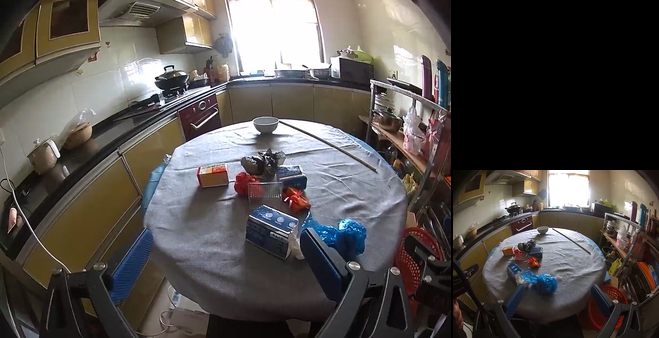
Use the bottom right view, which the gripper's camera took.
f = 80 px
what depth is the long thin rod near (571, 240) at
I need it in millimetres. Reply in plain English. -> Depth: 608 mm.
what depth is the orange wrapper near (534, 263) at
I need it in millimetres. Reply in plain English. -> Depth: 362 mm.
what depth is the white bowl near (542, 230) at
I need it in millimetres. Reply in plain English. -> Depth: 667 mm.
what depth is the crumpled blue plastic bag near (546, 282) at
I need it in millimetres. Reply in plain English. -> Depth: 240 mm.
